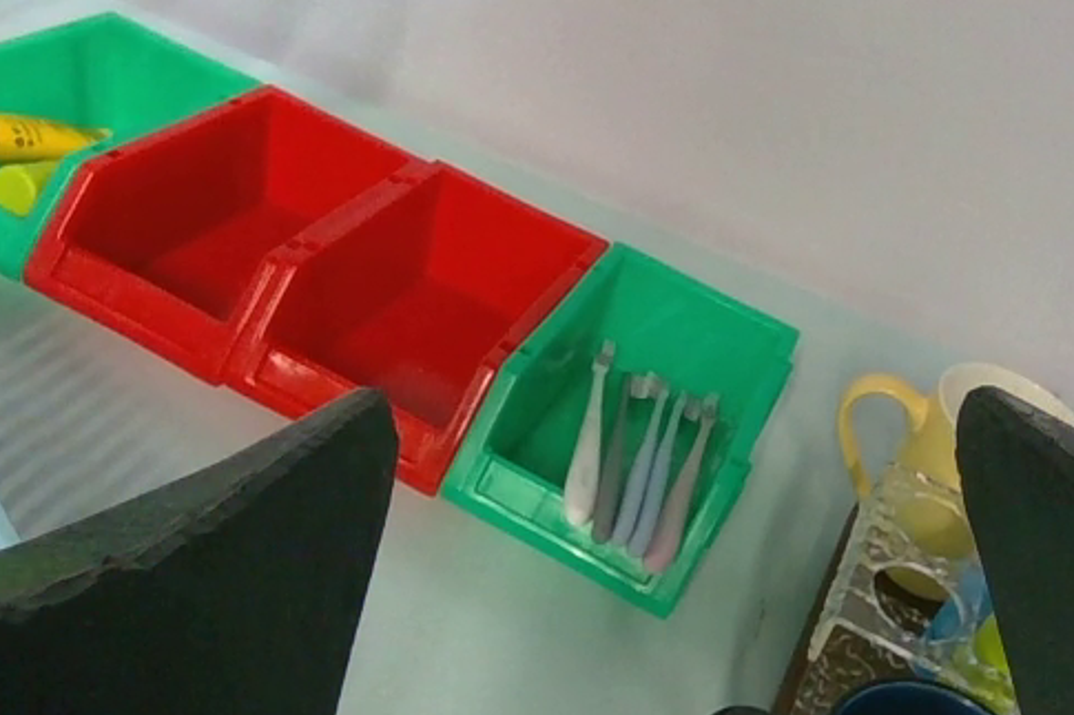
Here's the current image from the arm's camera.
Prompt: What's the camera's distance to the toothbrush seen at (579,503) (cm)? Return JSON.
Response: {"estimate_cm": 41.6}

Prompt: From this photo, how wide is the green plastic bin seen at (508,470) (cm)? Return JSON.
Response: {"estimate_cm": 12.2}

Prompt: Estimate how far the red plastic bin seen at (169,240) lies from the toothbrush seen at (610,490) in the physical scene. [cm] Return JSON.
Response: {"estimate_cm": 31.2}

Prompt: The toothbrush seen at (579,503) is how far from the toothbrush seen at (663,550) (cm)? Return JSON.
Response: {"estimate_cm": 4.2}

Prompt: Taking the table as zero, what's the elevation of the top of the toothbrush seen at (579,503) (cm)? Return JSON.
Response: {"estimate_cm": 6.0}

